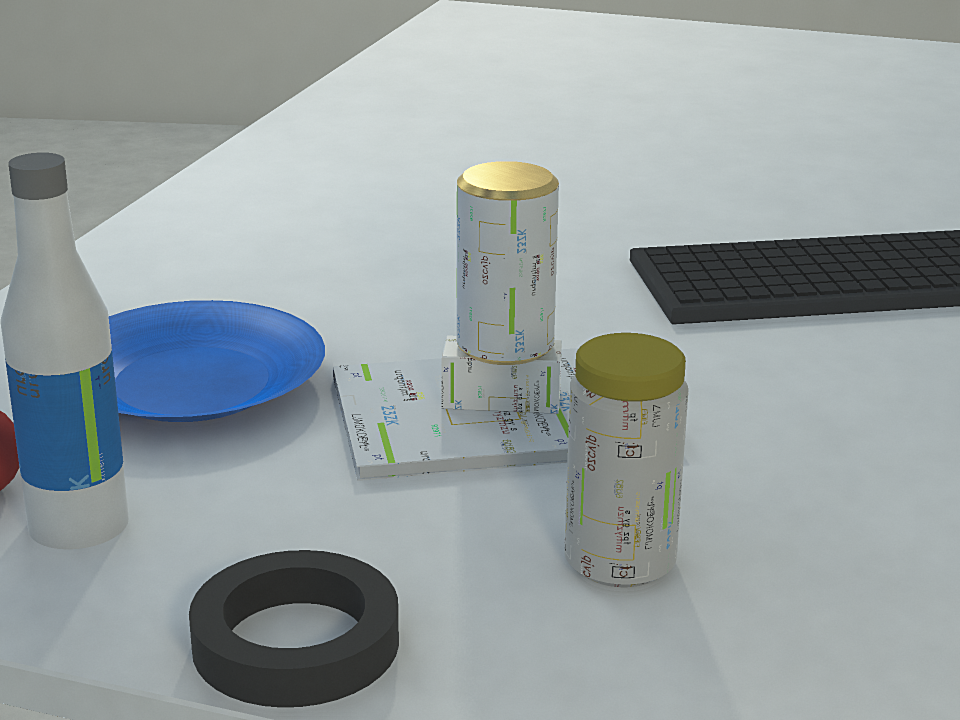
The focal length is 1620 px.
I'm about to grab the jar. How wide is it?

2.5 inches

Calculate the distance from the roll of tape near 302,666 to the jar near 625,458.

8.2 inches

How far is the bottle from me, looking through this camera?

35.9 inches

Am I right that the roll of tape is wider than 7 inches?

No

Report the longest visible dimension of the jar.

5.7 inches

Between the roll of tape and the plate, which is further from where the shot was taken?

The plate

